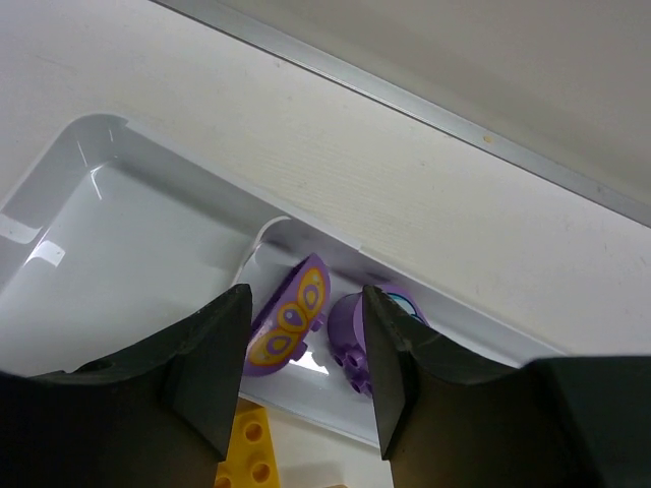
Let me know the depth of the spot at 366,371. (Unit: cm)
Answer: 18.6 centimetres
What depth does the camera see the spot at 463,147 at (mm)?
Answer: 291 millimetres
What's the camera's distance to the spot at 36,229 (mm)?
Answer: 172 millimetres
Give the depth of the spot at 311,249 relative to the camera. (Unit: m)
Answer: 0.201 metres
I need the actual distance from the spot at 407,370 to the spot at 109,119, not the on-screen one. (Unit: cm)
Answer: 15.6 centimetres
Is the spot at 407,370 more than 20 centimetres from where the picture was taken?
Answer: no
